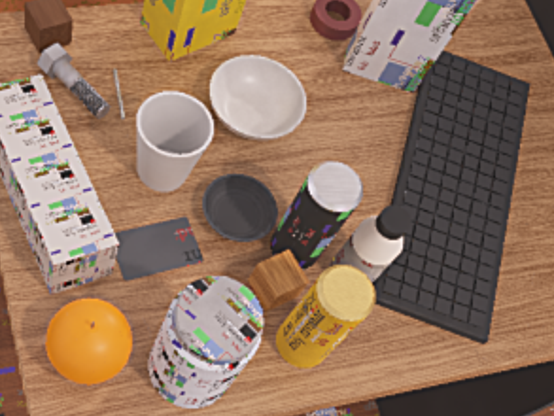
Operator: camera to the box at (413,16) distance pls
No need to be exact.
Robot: 0.94 metres
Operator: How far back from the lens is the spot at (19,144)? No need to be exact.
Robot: 0.78 metres
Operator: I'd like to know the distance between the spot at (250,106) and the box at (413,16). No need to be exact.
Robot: 0.20 metres
